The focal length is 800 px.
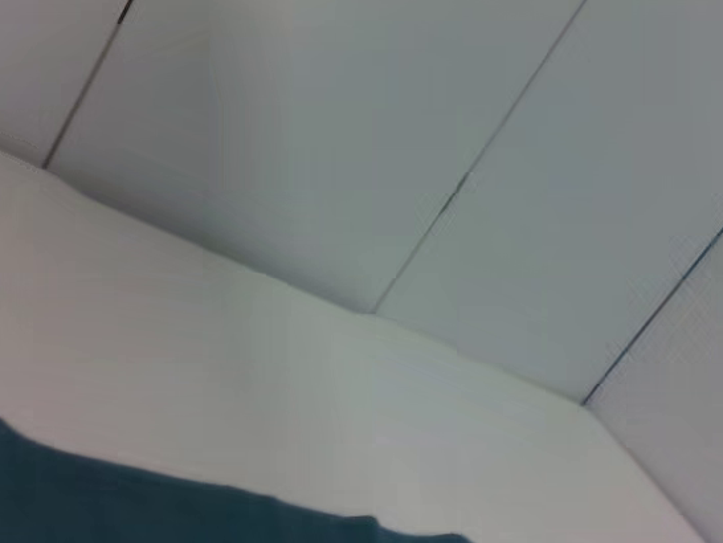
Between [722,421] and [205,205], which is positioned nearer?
[205,205]

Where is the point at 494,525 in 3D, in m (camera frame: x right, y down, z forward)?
(0.110, 0.210, 0.673)

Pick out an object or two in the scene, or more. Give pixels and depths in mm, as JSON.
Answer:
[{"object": "blue shirt", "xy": [148, 523], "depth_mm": 436}]

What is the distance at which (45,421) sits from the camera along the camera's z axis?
1.539 ft

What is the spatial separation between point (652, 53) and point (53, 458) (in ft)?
2.491

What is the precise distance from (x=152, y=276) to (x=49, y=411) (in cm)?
24.5

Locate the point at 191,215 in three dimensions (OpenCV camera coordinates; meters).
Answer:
(-0.176, -0.058, 0.834)

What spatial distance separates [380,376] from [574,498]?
23.2cm

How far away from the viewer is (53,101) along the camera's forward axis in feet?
2.465

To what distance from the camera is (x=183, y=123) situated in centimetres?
79.1

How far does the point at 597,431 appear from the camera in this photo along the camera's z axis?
1.070 metres

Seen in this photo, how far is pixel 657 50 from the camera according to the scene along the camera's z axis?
2.969ft

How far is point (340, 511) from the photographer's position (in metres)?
0.561

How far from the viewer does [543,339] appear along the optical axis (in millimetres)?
1055

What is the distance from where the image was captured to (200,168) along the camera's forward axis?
0.816 meters

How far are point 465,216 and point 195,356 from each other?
1.348 ft

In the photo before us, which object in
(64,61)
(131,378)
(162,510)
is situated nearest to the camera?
(162,510)

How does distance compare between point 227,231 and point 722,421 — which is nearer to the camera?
point 227,231
